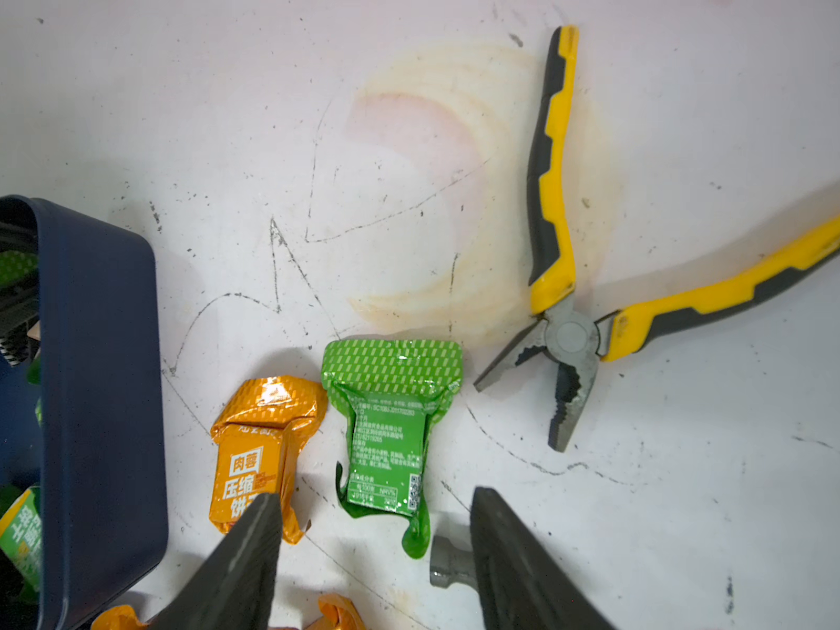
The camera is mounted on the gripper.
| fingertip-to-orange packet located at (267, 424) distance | 3.7 inches |
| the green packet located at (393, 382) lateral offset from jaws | 0.4 inches right |
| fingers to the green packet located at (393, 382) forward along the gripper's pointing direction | 3.0 inches |
